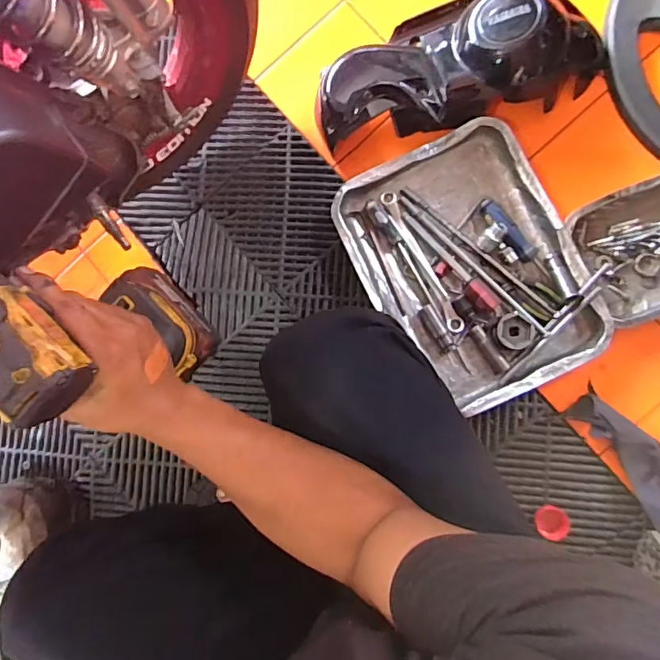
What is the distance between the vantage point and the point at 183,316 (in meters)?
0.48

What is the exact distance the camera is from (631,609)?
215 mm

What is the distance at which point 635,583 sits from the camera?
0.769 ft

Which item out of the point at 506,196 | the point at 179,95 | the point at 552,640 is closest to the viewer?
the point at 552,640

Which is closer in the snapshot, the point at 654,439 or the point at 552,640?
the point at 552,640

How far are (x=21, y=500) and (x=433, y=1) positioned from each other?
100.6 centimetres

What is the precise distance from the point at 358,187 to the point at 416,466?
0.48m

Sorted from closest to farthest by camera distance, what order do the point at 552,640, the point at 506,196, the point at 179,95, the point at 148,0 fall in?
the point at 552,640, the point at 148,0, the point at 179,95, the point at 506,196

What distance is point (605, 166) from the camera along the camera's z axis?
2.620 ft

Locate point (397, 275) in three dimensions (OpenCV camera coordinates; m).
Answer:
(0.104, -0.085, 0.768)

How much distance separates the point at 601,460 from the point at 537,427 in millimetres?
101

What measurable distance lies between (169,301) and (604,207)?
0.65m

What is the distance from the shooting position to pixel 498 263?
749 millimetres

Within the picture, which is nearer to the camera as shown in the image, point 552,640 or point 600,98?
point 552,640

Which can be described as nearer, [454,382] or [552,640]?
[552,640]

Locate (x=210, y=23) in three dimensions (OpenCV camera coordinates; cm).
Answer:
(-14.1, -36.3, 58.4)

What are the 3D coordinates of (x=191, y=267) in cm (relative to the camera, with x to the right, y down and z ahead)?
(-22.7, -10.2, 80.9)

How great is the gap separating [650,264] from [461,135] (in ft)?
1.13

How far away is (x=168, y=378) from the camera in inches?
15.04

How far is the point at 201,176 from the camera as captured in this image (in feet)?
2.70

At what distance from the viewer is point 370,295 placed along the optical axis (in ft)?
2.43

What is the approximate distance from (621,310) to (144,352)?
0.68m

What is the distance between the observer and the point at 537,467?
0.74m
